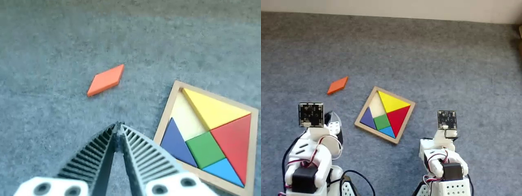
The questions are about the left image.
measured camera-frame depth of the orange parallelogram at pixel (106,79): 0.27 m
